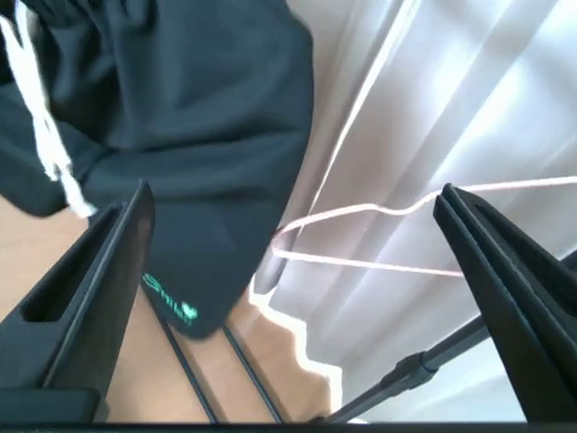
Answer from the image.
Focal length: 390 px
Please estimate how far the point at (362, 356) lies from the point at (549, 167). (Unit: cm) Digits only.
75.7
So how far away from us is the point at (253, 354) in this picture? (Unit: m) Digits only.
1.245
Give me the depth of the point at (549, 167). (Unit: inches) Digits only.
21.0
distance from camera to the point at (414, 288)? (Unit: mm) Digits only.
846
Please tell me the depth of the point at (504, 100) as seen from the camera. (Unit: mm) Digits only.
542
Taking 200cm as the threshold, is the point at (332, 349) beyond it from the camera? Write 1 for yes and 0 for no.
0
